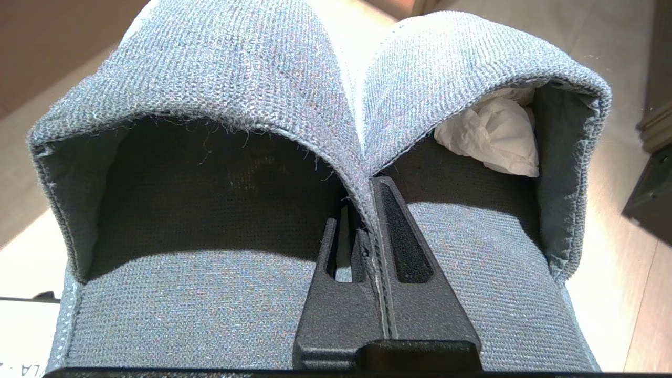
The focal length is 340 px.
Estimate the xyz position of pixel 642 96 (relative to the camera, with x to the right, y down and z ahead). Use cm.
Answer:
(88.3, -26.5, 95.8)

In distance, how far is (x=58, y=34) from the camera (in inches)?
34.58

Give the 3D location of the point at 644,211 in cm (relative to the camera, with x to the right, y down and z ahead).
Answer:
(72.0, 5.5, 77.3)

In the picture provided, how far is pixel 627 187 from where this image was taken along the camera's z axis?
2.721ft

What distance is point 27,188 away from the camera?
70.9 centimetres

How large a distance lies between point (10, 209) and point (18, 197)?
2.7 centimetres

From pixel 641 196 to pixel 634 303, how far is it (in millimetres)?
248

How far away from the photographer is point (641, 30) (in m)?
1.08

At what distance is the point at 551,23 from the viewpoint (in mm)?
1061

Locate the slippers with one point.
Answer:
[336,95]

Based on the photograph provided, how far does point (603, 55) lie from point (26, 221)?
5.127ft

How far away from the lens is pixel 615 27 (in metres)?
1.08

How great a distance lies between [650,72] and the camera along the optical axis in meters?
1.00

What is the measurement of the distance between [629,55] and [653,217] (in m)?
0.57

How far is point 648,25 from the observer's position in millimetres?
1092
